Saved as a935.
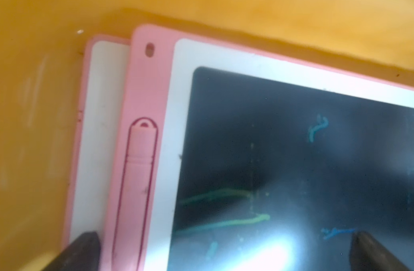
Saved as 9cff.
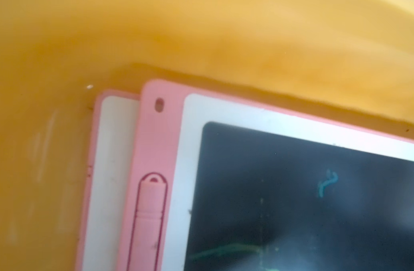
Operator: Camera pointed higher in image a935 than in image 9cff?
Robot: No.
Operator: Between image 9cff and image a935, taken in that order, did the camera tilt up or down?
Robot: Down.
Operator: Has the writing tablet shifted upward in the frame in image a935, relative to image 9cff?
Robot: Yes.
